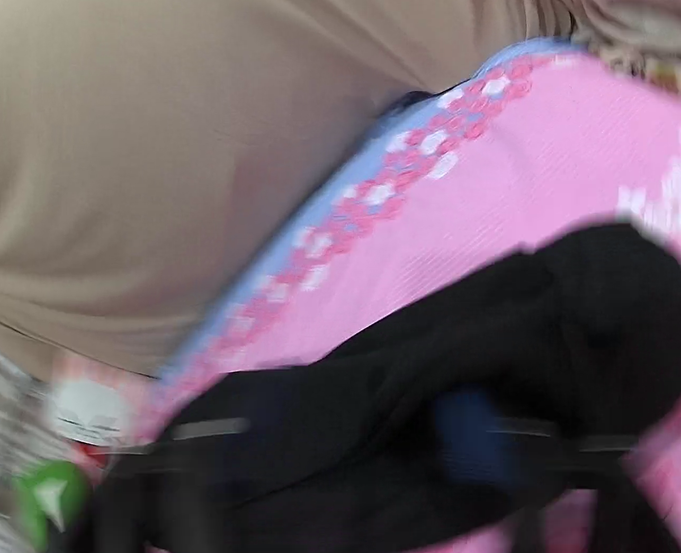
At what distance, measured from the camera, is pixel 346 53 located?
1.123 ft

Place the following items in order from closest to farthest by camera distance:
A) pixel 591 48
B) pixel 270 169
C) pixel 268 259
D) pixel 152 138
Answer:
pixel 591 48 → pixel 152 138 → pixel 270 169 → pixel 268 259

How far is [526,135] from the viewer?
0.747ft

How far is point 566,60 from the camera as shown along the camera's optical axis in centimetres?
22.5

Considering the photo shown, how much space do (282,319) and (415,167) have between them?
0.239 m

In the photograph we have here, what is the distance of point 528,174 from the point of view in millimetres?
208

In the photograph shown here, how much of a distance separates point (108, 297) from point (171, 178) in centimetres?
31.6

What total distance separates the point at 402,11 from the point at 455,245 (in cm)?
30.0

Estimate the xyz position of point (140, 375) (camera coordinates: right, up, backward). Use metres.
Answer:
(-0.630, -0.305, -0.845)

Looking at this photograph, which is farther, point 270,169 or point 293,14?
point 270,169

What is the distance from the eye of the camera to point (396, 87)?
39.1 cm

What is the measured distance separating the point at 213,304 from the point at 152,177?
1.068ft

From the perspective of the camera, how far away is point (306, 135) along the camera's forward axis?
1.430ft

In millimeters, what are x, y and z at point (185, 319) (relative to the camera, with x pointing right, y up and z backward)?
(-350, -94, -668)

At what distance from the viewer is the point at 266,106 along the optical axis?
38.0 cm

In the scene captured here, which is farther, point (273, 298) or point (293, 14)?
point (273, 298)

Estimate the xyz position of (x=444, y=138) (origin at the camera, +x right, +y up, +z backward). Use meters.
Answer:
(0.113, 0.155, -0.329)

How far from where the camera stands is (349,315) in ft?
0.950

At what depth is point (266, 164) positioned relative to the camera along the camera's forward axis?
1.451ft

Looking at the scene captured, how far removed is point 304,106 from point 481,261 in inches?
12.90

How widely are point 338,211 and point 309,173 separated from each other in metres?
0.108

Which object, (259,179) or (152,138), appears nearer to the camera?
(152,138)

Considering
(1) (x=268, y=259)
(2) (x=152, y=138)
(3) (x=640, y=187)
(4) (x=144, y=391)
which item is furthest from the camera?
(4) (x=144, y=391)
